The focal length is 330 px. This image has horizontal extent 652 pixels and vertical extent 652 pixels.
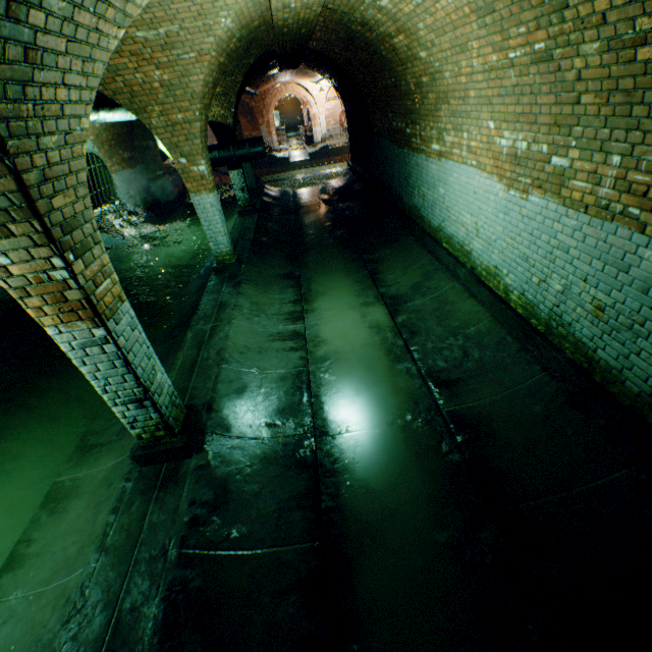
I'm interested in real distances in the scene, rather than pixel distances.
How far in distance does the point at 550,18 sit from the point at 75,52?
146 inches

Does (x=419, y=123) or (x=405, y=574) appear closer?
(x=405, y=574)

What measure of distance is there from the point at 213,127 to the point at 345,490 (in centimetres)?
1112

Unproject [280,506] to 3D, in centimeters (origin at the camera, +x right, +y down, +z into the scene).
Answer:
(-48, 190, 343)

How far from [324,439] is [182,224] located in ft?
42.9

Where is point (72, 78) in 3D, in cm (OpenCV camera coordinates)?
(-172, -168, 221)

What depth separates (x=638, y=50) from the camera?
230cm

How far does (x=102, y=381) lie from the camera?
3.08m

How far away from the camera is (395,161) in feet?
29.4

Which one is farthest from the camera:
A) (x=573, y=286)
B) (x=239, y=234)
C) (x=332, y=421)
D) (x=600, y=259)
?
(x=239, y=234)

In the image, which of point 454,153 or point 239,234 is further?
point 239,234

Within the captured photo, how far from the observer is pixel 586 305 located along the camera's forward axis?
3430mm

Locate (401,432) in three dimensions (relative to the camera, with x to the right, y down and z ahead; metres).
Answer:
(0.96, 1.35, 4.13)

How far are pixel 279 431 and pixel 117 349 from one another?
216 cm

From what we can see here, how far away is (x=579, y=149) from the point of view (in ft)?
10.2

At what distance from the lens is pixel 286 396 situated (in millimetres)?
4719

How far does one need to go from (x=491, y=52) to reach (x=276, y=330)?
16.0ft

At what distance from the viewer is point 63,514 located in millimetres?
3697

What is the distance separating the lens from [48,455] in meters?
4.64

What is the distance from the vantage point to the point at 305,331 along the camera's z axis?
6.09 meters

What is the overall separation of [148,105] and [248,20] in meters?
2.14

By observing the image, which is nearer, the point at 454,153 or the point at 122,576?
the point at 122,576

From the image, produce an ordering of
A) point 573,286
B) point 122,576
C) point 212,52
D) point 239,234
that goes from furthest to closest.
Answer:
point 239,234 > point 212,52 > point 573,286 > point 122,576
